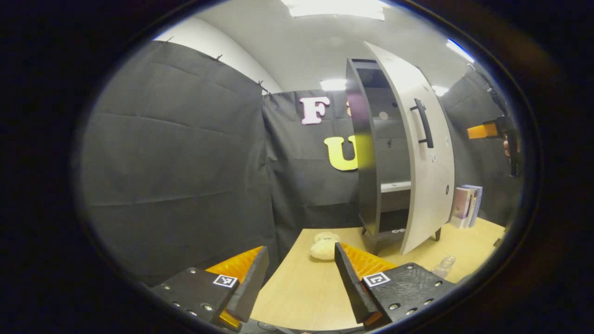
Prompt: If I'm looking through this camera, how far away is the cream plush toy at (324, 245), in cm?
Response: 55.3

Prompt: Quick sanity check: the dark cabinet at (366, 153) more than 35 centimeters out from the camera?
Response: yes

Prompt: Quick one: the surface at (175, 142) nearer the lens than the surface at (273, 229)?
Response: yes

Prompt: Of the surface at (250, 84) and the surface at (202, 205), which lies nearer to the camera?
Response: surface at (202, 205)

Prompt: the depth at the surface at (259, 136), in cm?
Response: 120.0

